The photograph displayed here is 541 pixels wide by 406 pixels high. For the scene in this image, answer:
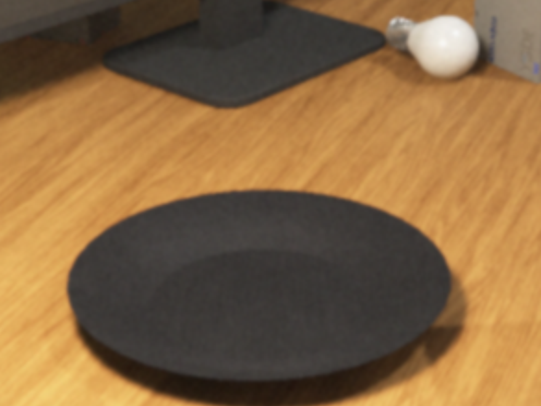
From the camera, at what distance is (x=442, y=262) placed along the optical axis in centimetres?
83.9

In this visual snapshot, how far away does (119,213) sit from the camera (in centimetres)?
95.6

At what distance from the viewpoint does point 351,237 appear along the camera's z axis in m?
0.894

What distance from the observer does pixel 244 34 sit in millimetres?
1232
